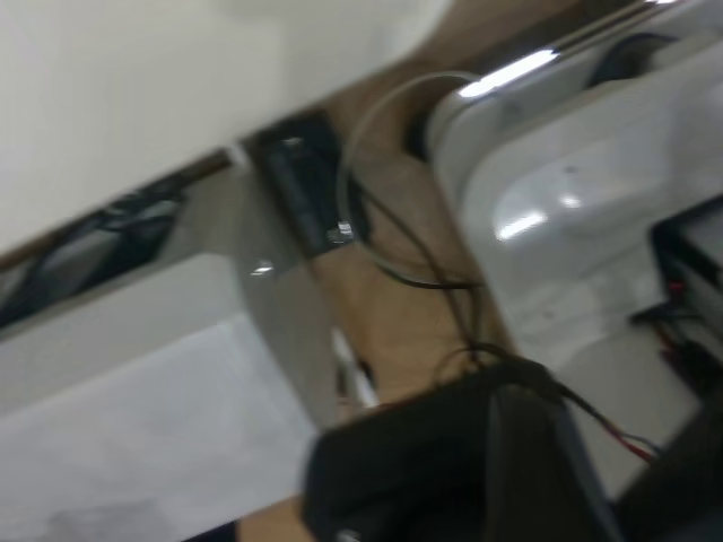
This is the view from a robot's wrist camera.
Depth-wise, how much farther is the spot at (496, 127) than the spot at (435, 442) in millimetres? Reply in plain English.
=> The spot at (496, 127) sits 568 millimetres further back.
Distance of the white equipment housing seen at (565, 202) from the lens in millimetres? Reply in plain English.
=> The camera is 709 millimetres from the white equipment housing seen at (565, 202).
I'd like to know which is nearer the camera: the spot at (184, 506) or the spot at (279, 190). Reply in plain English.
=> The spot at (184, 506) is closest.
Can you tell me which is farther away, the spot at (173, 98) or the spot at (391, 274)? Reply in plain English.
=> The more distant is the spot at (391, 274).
